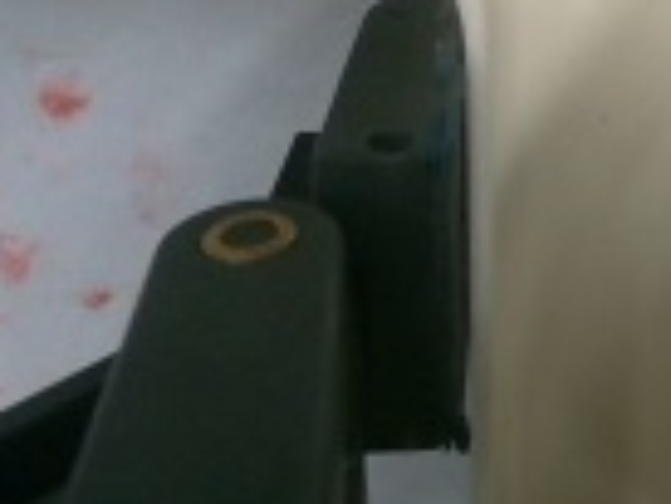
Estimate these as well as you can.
How far away does the surface at x=105, y=330 sit from the point where this was shot? (in centimeters) 12 centimetres
What distance is there between the surface at x=487, y=114 and the surface at x=105, y=330? (in centimeters) 5 centimetres
please estimate depth for the surface at x=291, y=51
(in centimeters) 11 centimetres
Which sits in front relative to the camera, the surface at x=12, y=481 or the surface at x=487, y=114? the surface at x=12, y=481
Which is at a greater distance from the camera, the surface at x=237, y=46 or the surface at x=394, y=349? the surface at x=237, y=46
For the log: distance between the surface at x=12, y=481 and the surface at x=291, y=51? (in centimeters) 6 centimetres
Depth estimate for the surface at x=2, y=330, please. (in centimeters) 12 centimetres
How much is the distance from the surface at x=237, y=46 to the surface at x=2, y=330? (in centimeters) 4 centimetres
